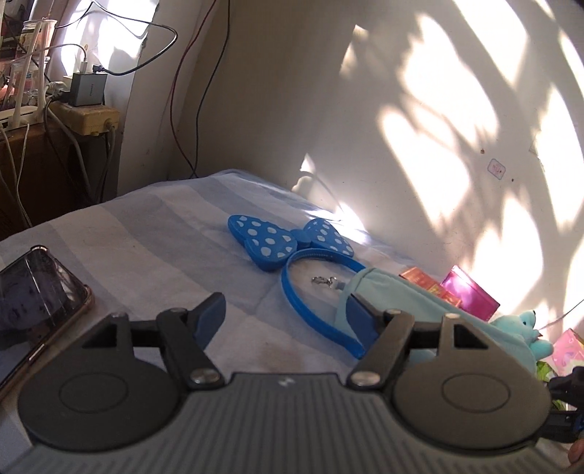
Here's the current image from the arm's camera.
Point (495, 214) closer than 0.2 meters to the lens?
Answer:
No
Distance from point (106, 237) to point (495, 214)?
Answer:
0.547 meters
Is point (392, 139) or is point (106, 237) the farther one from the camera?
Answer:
Point (392, 139)
